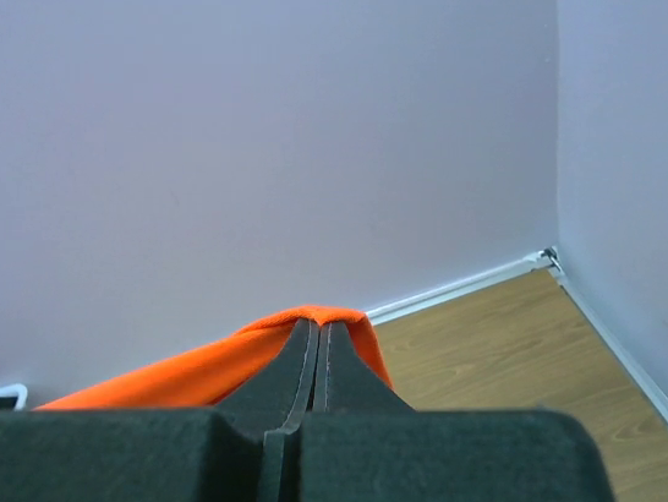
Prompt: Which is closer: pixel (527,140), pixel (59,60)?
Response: Pixel (59,60)

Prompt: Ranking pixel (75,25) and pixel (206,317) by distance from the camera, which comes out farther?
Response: Pixel (206,317)

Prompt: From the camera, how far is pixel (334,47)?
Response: Around 56 cm

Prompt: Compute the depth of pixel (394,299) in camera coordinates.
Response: Around 85 cm

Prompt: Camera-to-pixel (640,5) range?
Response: Around 45 cm

